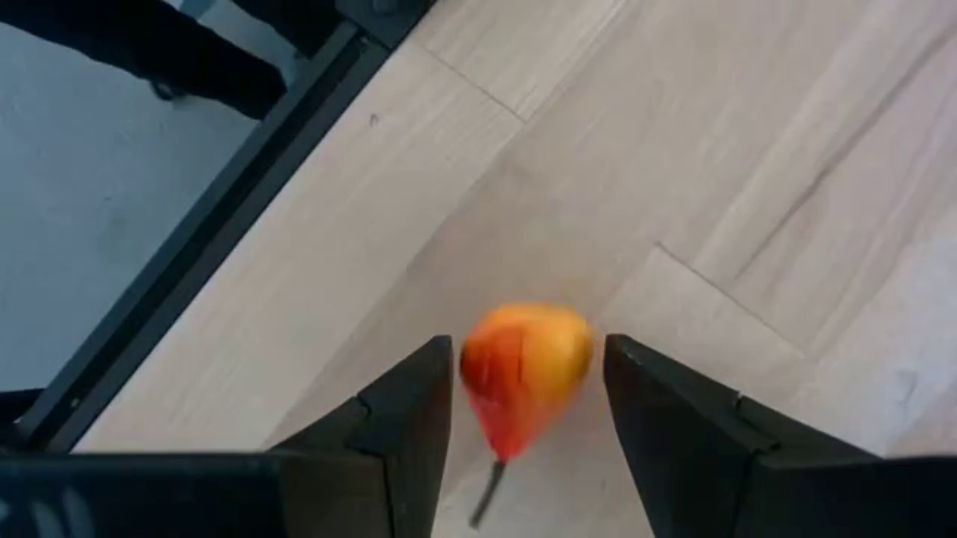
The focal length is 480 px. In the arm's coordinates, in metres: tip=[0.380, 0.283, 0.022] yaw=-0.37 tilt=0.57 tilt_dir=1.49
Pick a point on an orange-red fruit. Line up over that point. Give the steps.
Orange-red fruit: pixel (522, 366)
Spot straight below the gripper: (527, 351)
Offset right in the picture ≈ 0.000 m
Offset up in the picture ≈ -0.003 m
Picture right, in the arm's axes = (cos(yaw), sin(yaw)) = (cos(-0.37), sin(-0.37)) = (0.932, -0.362)
Picture up, in the arm's axes = (-sin(yaw), cos(yaw)) = (0.362, 0.932)
Move = offset right · picture right + offset up · picture up = 0.000 · (0.932, -0.362) + (-0.003) · (0.362, 0.932) = (-0.001, -0.003) m
New position = tip + move = (0.380, 0.283) + (-0.001, -0.003) = (0.379, 0.280) m
Distance to move = √((-0.001)² + (-0.003)²) = 0.003 m
Lined up to begin with (within 0.02 m)? 0.003 < 0.02, so yes
